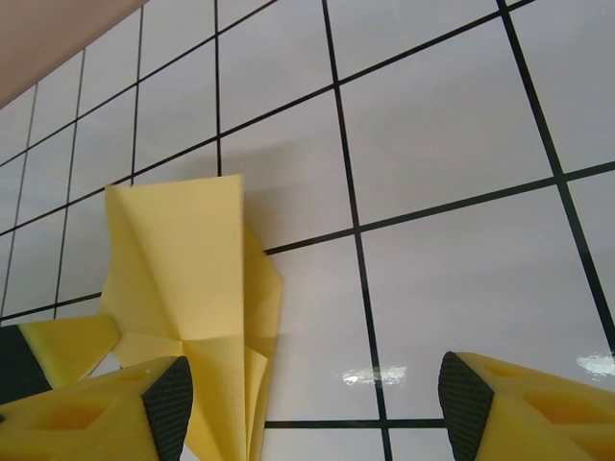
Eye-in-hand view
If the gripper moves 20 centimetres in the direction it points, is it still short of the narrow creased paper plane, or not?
No

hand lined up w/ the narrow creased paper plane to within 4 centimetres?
No

